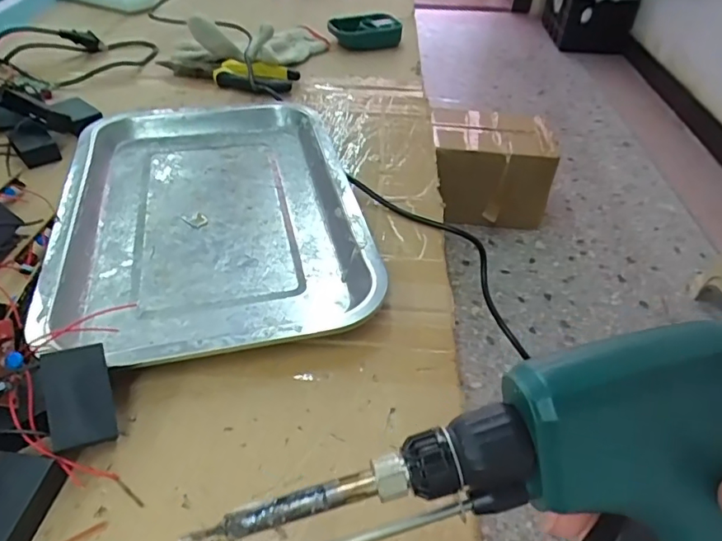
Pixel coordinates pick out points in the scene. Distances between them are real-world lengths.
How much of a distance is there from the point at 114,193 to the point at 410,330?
0.27 m

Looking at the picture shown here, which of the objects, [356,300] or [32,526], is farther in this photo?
[356,300]

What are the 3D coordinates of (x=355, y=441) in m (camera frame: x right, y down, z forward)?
(-0.003, 0.088, 0.277)

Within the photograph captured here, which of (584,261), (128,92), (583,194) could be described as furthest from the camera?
(583,194)

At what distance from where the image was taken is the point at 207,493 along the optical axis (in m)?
0.25

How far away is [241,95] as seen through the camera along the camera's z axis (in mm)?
580

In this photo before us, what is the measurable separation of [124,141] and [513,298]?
125.7 cm

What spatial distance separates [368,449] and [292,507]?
12.7 centimetres

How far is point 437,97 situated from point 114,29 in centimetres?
218.1

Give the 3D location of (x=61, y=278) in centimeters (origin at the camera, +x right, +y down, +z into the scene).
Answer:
(-18.8, 0.5, 33.7)

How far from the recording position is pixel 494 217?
1.78 m

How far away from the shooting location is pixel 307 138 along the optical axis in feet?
1.64

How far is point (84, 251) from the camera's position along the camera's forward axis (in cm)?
37.2

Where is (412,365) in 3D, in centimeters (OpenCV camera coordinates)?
(3.0, 5.6, 31.3)

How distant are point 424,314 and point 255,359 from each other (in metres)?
0.11

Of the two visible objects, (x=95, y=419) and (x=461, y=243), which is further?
(x=461, y=243)

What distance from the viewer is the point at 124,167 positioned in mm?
471

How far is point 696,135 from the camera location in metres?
2.46

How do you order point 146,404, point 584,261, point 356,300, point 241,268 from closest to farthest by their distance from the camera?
point 146,404
point 356,300
point 241,268
point 584,261

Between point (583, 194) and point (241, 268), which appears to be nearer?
point (241, 268)

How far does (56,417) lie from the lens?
256 mm

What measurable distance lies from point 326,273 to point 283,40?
0.45 meters

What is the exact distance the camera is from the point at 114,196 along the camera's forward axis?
17.03 inches
